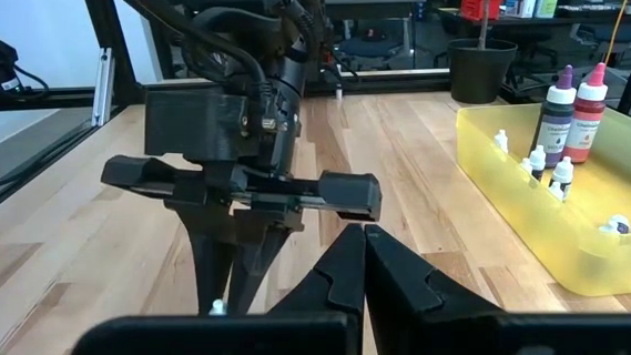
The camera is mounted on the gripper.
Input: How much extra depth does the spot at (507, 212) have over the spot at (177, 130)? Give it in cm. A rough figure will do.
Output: Roughly 17 centimeters
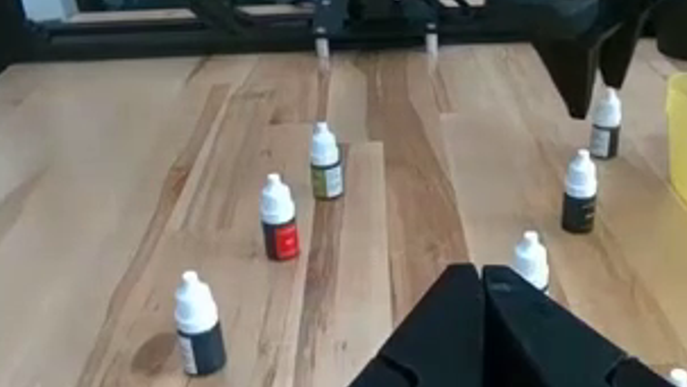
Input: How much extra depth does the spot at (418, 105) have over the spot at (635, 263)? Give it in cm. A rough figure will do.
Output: Roughly 21 centimeters
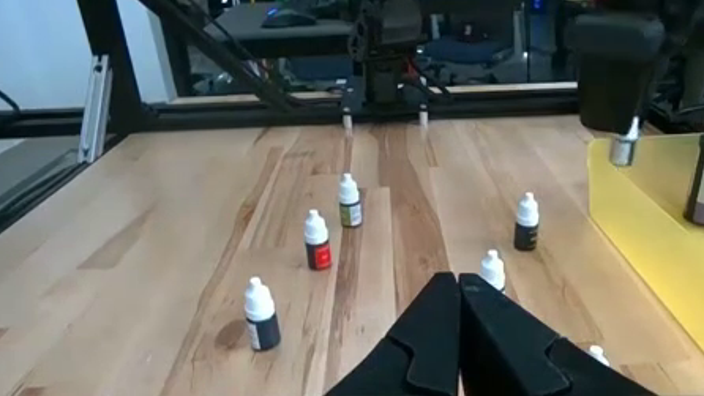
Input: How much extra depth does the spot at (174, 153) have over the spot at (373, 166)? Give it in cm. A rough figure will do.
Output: Roughly 9 centimeters
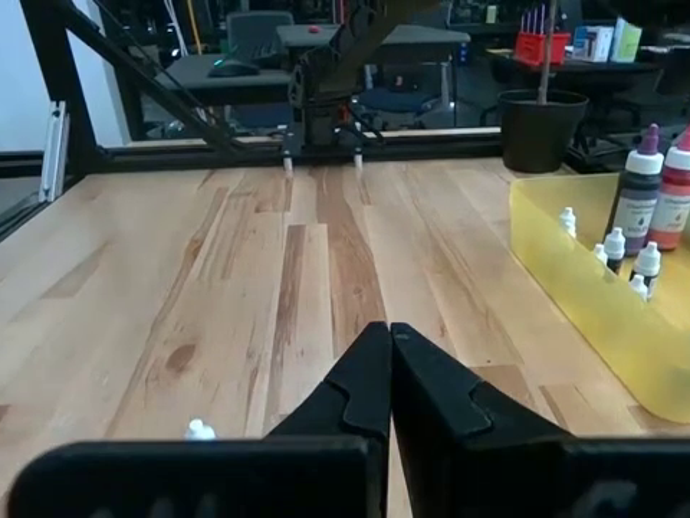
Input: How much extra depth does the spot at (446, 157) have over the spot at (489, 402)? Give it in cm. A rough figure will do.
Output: Roughly 69 centimeters
